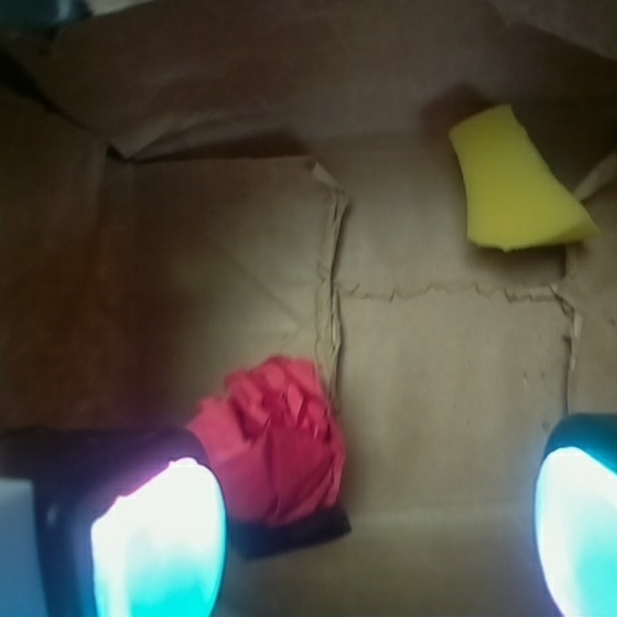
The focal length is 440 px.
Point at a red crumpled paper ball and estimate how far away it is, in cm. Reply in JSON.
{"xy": [277, 436], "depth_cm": 13.7}
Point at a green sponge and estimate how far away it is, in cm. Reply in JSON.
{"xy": [513, 178], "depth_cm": 16.7}
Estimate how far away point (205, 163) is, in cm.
20.1
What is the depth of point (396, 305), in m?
0.20
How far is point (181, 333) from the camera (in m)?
0.19
